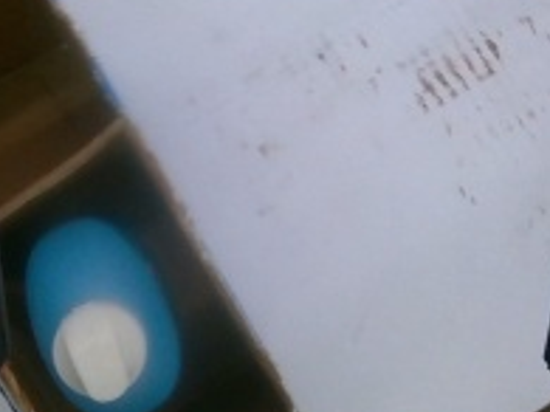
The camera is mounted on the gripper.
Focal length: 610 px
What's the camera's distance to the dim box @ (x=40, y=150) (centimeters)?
39.2 centimetres
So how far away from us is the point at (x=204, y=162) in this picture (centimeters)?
41.3 centimetres
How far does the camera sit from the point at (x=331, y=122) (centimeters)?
43.0 centimetres
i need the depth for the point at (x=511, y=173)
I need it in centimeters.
45.6 centimetres
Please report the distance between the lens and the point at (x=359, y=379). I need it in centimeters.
42.8 centimetres
